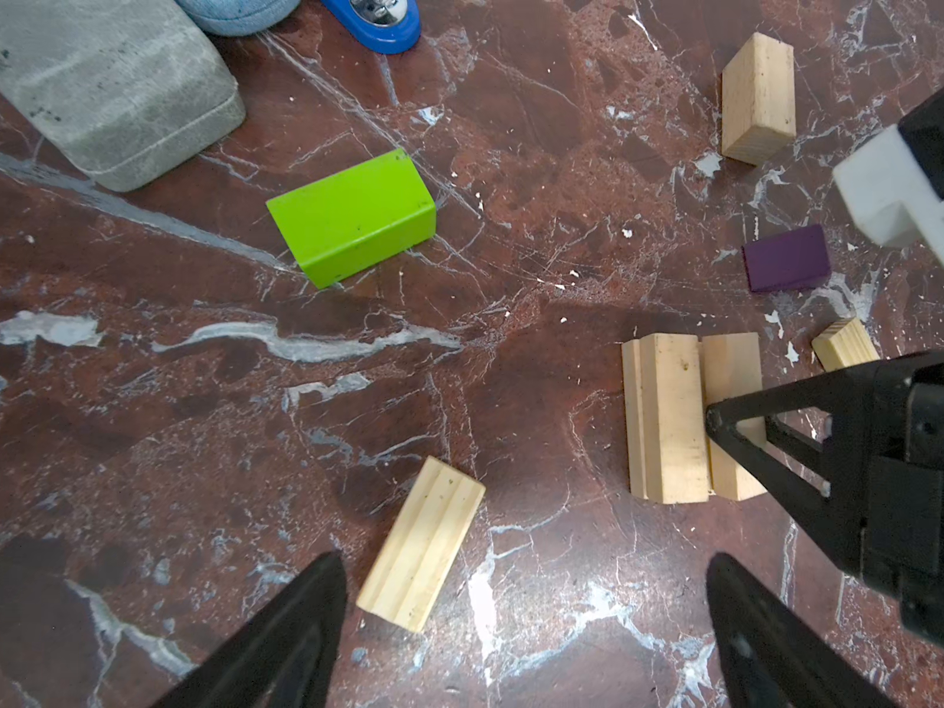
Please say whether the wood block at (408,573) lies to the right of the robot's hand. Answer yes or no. no
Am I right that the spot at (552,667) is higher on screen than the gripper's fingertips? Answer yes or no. no
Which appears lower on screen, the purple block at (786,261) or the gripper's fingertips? the gripper's fingertips
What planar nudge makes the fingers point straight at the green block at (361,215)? left by 6.9 centimetres, up by 6.1 centimetres
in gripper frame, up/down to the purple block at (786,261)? up by 2.6 centimetres
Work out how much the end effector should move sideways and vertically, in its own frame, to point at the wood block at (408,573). left by 4.9 centimetres, down by 6.4 centimetres
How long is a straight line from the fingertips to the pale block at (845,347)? 25.1 centimetres
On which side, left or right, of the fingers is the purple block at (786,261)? right
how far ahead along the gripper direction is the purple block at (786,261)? 17.4 centimetres
